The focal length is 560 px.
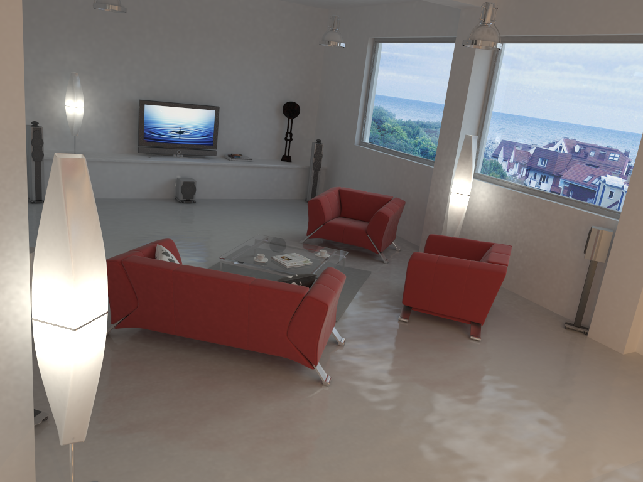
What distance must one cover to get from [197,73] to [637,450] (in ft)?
27.7

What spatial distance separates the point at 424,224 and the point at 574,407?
396cm

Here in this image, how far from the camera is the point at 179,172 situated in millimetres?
9396

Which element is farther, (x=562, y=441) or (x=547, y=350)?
(x=547, y=350)

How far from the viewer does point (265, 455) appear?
3.37 metres

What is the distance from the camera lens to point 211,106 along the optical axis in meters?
9.69

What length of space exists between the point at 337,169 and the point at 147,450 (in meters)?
7.65

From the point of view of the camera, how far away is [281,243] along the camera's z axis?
21.9 feet

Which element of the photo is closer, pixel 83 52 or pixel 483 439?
pixel 483 439

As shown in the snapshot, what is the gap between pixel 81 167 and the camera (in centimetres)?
231

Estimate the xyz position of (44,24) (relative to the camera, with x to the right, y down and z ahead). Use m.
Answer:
(-4.16, -3.25, 8.35)

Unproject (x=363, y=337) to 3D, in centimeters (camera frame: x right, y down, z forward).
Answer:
(39, 88, 511)

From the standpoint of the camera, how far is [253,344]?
4250 millimetres

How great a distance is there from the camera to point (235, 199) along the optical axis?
392 inches

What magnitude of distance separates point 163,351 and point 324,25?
7941mm

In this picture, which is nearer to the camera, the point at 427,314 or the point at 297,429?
the point at 297,429

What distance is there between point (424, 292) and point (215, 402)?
99.0 inches

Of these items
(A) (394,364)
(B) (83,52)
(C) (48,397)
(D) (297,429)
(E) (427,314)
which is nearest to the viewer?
(C) (48,397)

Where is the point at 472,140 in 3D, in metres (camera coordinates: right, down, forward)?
(1.86, -1.24, 6.84)

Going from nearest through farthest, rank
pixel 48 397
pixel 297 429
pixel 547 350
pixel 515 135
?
pixel 48 397 < pixel 297 429 < pixel 547 350 < pixel 515 135

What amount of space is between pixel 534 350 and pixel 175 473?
3.56m

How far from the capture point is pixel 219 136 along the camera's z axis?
10164 millimetres

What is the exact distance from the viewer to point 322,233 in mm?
7561
